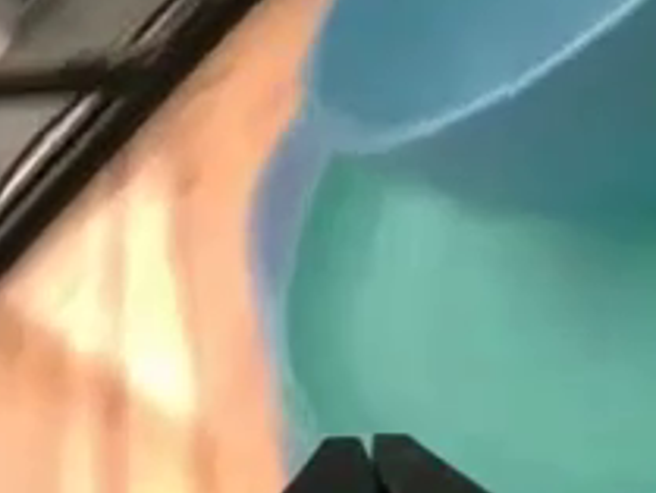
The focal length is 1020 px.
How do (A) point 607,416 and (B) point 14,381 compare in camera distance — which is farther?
(B) point 14,381

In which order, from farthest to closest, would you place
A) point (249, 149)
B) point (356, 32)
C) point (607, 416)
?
point (249, 149), point (356, 32), point (607, 416)

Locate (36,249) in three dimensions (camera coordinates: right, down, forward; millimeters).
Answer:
(-202, 3, 688)

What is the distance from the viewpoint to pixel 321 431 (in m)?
0.279

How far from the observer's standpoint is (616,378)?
0.244m

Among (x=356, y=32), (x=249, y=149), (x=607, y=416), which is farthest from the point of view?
(x=249, y=149)

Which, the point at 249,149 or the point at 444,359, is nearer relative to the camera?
the point at 444,359

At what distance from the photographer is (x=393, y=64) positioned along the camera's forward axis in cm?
29.6

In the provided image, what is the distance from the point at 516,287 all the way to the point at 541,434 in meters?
0.055

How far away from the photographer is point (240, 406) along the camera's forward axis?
0.375 metres

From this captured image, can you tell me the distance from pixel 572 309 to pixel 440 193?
2.22 inches

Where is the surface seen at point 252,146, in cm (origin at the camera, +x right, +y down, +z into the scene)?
(-3.9, -5.0, 51.7)

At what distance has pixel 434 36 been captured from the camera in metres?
0.301

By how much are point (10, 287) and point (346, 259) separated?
16.22 inches

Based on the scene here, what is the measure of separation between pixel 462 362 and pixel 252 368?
12.1 cm

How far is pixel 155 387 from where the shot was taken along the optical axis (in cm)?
43.3

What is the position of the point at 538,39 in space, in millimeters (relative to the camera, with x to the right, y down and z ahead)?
(60, -59, 299)

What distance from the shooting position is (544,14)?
29.9cm

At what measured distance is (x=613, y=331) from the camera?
0.836 ft

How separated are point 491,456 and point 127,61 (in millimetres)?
488

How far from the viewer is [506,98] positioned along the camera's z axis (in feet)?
0.648

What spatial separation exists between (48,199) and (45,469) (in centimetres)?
27.4
